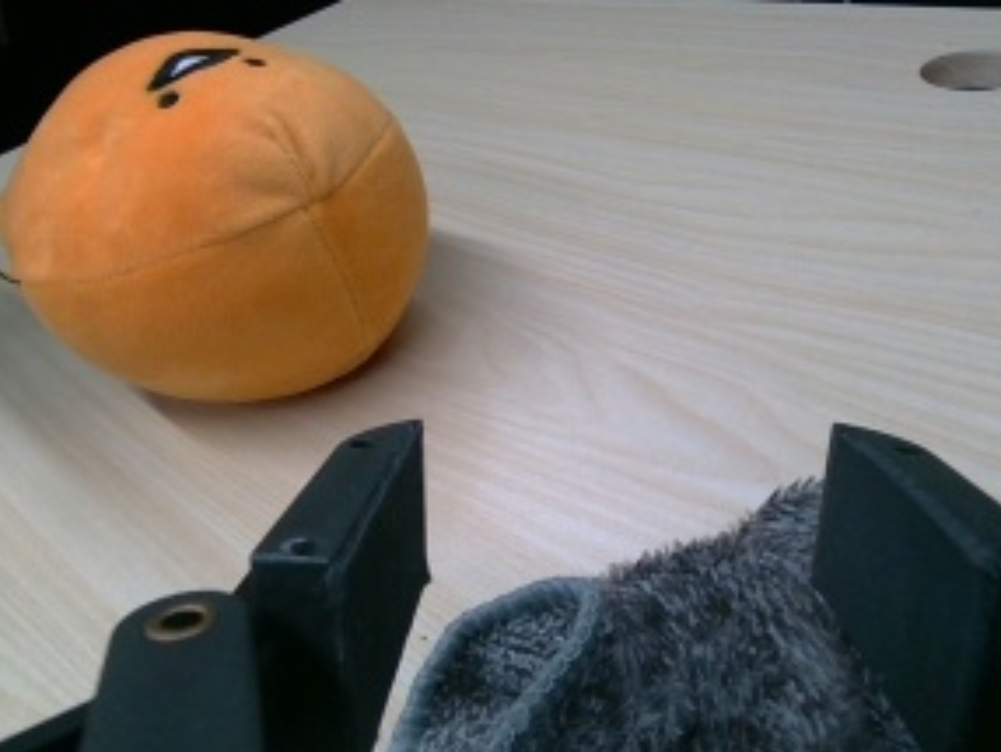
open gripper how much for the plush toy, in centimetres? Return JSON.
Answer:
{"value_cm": 11.7}
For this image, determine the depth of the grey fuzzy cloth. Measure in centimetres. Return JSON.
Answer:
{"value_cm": 13.1}
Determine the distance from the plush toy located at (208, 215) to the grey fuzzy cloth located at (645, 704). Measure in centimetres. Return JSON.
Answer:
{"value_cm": 16.6}
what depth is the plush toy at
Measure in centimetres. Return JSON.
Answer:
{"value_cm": 20.3}
